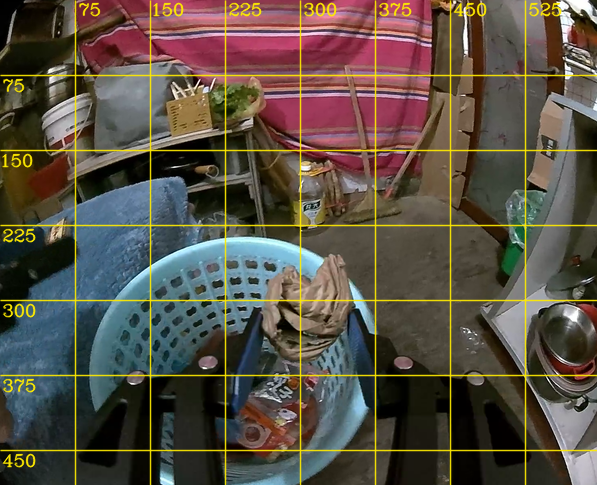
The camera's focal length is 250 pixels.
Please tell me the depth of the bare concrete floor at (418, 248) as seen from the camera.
Looks like 106.1 centimeters.
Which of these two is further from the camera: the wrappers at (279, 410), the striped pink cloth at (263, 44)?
It would be the striped pink cloth.
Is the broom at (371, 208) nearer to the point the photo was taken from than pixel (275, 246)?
No.
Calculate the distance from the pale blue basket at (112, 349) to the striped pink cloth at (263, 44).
Somewhere around 121.4 centimeters.
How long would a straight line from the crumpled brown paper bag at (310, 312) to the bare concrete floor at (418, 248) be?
Roughly 109.9 centimeters.
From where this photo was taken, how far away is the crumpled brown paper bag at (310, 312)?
Somewhere near 10.7 centimeters.
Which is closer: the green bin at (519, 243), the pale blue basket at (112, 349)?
The pale blue basket, it seems.
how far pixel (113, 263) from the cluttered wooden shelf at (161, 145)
About 58.9 centimeters, straight-line.
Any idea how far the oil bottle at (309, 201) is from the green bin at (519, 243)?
That's roughly 86.2 centimeters.
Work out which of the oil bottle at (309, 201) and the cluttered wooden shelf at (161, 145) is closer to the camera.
That would be the cluttered wooden shelf.
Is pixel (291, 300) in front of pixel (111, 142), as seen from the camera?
Yes.
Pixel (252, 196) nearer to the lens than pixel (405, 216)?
Yes.
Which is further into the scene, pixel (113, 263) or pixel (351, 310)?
Pixel (113, 263) lies farther out.
